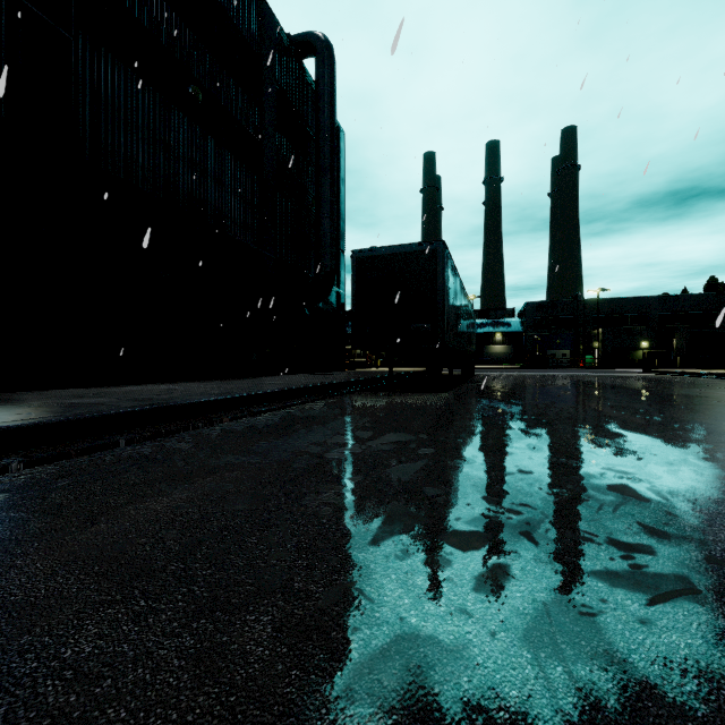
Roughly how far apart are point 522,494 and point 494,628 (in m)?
1.27

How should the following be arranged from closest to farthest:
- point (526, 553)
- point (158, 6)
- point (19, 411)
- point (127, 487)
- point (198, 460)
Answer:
point (526, 553) < point (127, 487) < point (198, 460) < point (19, 411) < point (158, 6)

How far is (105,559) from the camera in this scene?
1503 mm

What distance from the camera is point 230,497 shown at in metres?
2.18

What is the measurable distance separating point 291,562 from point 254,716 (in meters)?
0.64

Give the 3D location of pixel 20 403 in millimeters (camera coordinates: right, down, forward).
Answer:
(-4531, 548, 4809)

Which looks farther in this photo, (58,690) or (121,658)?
(121,658)

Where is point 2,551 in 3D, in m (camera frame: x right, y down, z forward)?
(-1.55, 0.82, 1.57)

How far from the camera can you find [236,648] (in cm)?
103

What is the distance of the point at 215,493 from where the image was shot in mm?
2258

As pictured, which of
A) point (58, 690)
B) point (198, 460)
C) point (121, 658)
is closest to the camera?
point (58, 690)

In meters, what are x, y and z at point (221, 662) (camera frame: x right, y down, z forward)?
(-0.38, 0.81, 0.99)

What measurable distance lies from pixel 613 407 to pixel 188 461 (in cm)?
701

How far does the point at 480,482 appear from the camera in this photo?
247cm

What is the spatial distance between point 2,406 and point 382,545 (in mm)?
5478

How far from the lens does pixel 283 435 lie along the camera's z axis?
4043mm

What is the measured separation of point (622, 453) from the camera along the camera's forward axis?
324cm

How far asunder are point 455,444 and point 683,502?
1.76 metres

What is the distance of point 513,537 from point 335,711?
1139mm

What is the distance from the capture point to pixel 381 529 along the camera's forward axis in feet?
5.80

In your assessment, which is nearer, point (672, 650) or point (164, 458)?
point (672, 650)

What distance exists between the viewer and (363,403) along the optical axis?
23.4 feet

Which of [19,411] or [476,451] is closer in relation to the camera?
[476,451]
